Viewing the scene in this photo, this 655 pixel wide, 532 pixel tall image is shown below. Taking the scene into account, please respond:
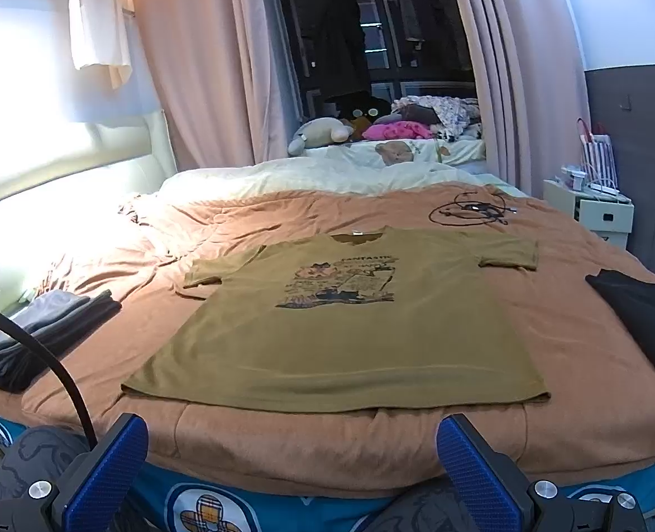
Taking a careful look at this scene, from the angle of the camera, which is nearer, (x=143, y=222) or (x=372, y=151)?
(x=143, y=222)

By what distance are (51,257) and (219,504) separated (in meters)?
1.120

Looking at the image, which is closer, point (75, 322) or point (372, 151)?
point (75, 322)

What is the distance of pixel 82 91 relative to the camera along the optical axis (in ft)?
4.424

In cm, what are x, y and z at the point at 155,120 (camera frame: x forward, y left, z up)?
(185.5, 99.7, 91.2)

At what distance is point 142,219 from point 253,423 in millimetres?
1141

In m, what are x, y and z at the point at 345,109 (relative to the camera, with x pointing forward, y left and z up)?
(2.298, -0.141, 1.083)

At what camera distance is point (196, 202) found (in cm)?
140.7

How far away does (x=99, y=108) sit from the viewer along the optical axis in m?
1.486

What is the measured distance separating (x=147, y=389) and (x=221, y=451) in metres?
0.127

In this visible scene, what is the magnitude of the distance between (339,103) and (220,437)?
232.7cm

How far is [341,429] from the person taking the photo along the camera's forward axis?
0.328 m

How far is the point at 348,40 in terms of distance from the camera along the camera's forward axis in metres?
1.985

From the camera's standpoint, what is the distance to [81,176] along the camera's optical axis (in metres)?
1.255

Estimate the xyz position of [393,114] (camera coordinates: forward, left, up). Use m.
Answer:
(2.112, -0.430, 0.972)

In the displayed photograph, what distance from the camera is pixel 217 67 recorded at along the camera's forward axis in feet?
5.640

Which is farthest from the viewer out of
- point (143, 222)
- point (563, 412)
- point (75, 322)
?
point (143, 222)

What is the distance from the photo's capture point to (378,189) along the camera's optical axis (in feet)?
4.644

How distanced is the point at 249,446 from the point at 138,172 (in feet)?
5.839

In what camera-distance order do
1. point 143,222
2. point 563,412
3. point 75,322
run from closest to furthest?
point 563,412 < point 75,322 < point 143,222

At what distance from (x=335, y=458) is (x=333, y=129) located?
1896 mm

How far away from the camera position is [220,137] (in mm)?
1909

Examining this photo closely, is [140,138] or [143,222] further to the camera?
[140,138]
